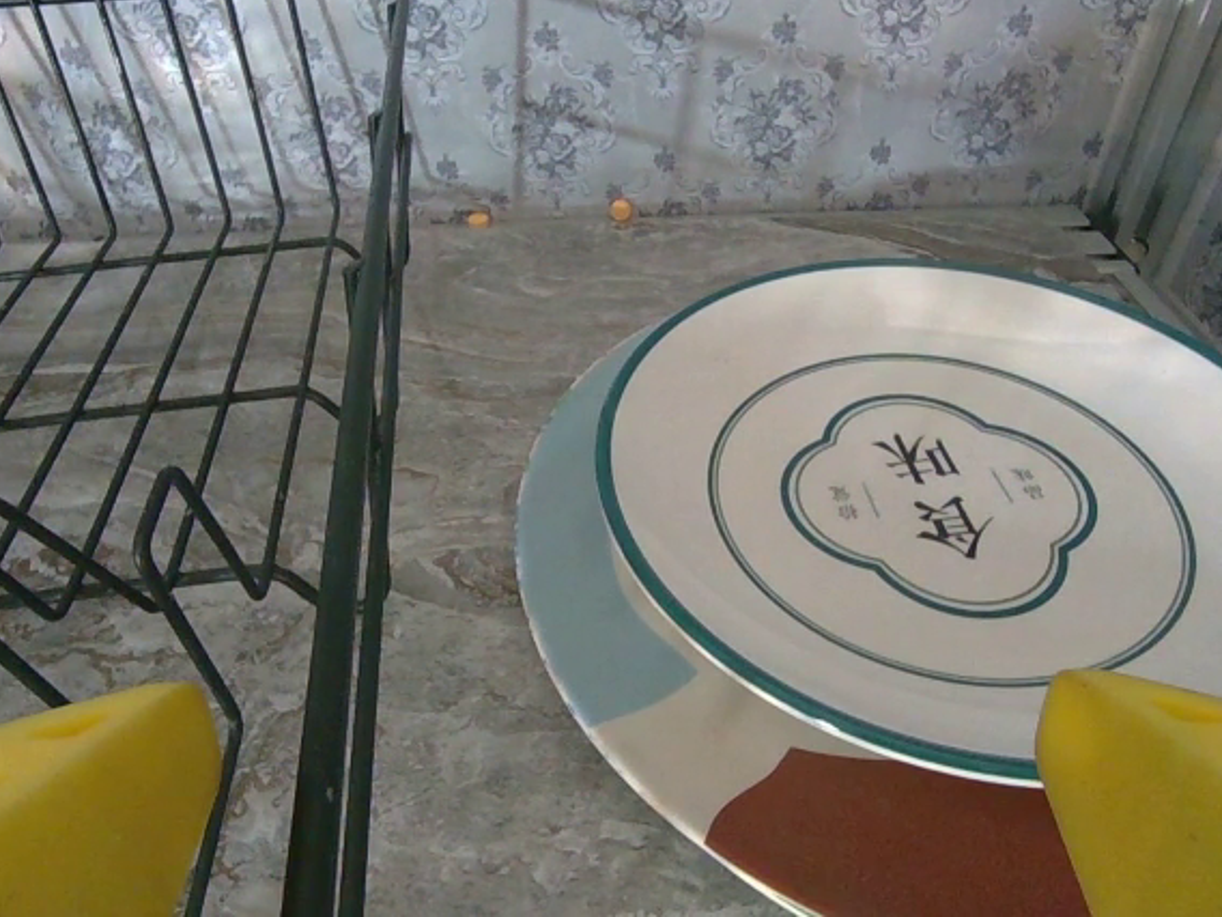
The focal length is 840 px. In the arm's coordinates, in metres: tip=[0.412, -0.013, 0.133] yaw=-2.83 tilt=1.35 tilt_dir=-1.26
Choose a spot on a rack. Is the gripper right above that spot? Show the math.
Rack: at (125, 57)
Where the gripper would land: below the image
Gap right in the image ≈ -0.239 m
Gap up in the image ≈ 0.376 m
Image right, in the arm's axes = (cos(yaw), sin(yaw)) = (cos(-2.83), sin(-2.83)) = (-0.952, -0.307)
Image up, in the arm's axes = (-sin(yaw), cos(yaw)) = (0.307, -0.952)
Move = gap right × image right + gap up × image up = -0.239 × (-0.952, -0.307) + 0.376 × (0.307, -0.952) = (0.343, -0.285) m
Goal = tip + move = (0.412, -0.013) + (0.343, -0.285) = (0.755, -0.298) m
Distance to move = √(0.343² + (-0.285)²) = 0.446 m
Lined up (within 0.02 m)? 0.446 ≥ 0.02, so no
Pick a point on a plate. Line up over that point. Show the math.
Plate: at (908, 487)
Where the gripper would land: below the image
Gap right in the image ≈ 0.083 m
Gap up in the image ≈ 0.128 m
Image right, in the arm's axes = (cos(yaw), sin(yaw)) = (cos(-2.83), sin(-2.83)) = (-0.952, -0.307)
Image up, in the arm's axes = (-sin(yaw), cos(yaw)) = (0.307, -0.952)
Move = gap right × image right + gap up × image up = 0.083 × (-0.952, -0.307) + 0.128 × (0.307, -0.952) = (-0.040, -0.147) m
Goal = tip + move = (0.412, -0.013) + (-0.040, -0.147) = (0.372, -0.160) m
Distance to move = √((-0.040)² + (-0.147)²) = 0.152 m
Lined up to begin with (within 0.02 m)? 0.152 ≥ 0.02, so no
